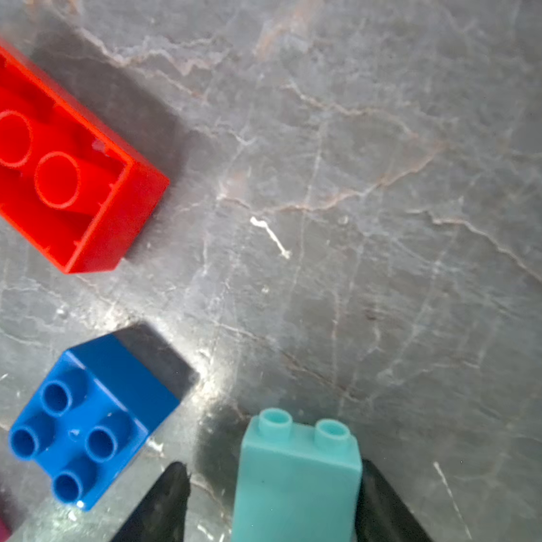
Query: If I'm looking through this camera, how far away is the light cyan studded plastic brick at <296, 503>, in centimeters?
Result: 8.3 cm
